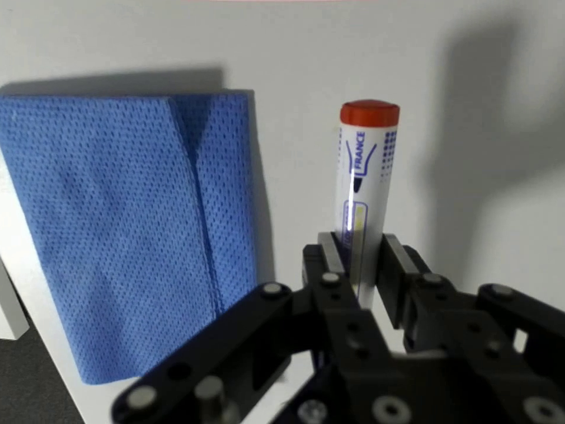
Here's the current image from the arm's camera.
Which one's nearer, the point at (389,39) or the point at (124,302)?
The point at (389,39), I think.
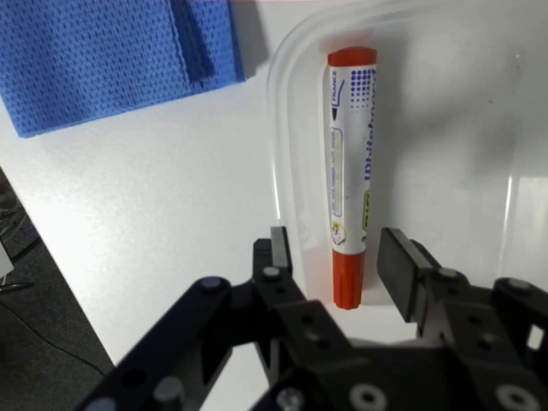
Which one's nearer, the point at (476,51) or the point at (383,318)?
The point at (476,51), I think.
